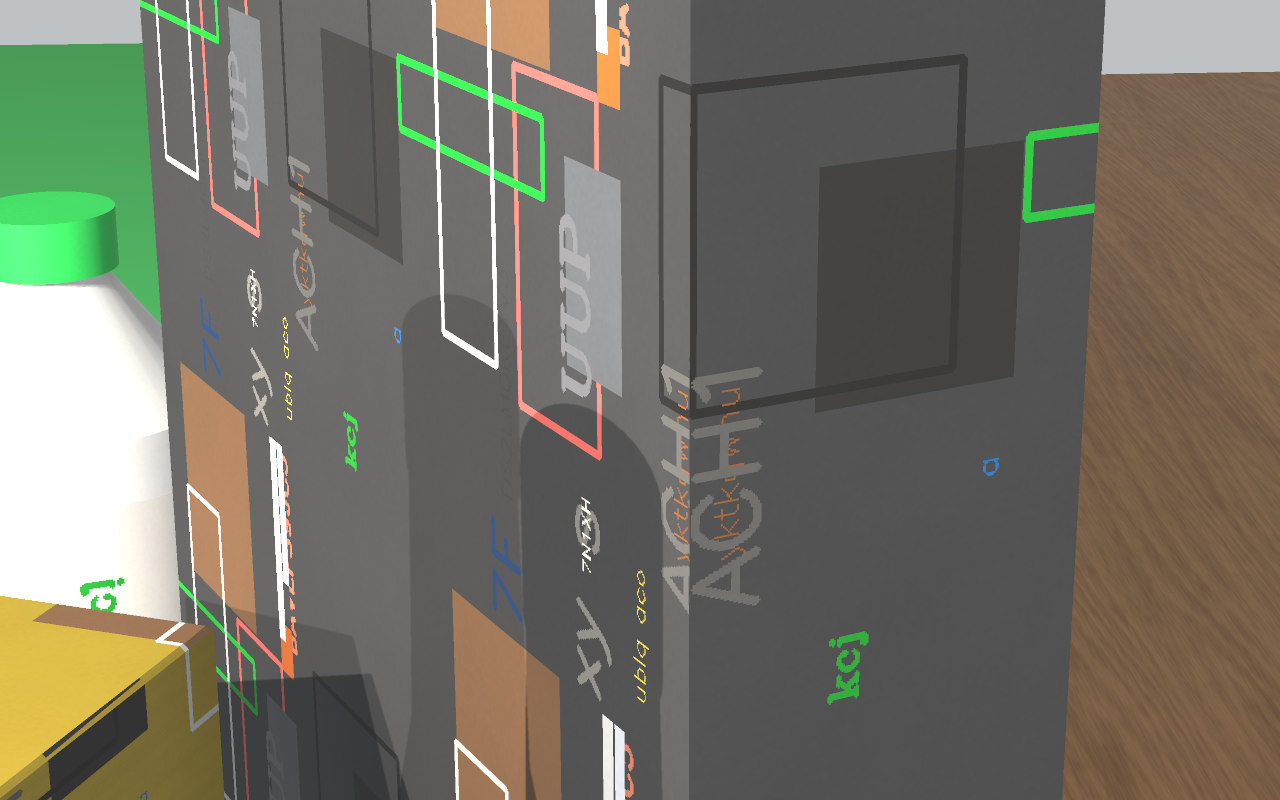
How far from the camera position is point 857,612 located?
0.971 feet

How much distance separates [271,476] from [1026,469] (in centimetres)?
15.1

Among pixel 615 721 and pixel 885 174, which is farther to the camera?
pixel 615 721

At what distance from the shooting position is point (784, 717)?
11.62 inches

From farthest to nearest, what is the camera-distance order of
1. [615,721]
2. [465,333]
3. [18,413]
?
[18,413], [465,333], [615,721]

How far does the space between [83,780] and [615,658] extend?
74 mm

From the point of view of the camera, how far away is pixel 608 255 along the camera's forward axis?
289mm

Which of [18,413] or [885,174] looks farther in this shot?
[18,413]

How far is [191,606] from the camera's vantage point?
462 mm

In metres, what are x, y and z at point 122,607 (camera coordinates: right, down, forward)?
(-0.112, 0.045, 0.547)

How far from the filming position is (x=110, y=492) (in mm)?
538

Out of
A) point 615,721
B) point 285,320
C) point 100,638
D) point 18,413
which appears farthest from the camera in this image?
point 18,413

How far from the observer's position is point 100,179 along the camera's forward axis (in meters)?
1.19

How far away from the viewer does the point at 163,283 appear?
0.45m

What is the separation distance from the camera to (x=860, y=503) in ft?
0.96

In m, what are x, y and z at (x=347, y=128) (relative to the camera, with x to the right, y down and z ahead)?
(-0.041, -0.038, 0.355)

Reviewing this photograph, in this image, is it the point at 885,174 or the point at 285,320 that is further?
the point at 285,320

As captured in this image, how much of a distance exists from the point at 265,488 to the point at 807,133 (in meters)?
0.17

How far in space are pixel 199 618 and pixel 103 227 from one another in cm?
12.0

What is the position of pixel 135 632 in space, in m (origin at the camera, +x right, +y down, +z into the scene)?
(-0.070, 0.032, 0.352)

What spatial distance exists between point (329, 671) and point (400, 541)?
46 mm

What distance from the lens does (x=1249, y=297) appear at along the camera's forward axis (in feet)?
11.33

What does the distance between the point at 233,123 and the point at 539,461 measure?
0.11m
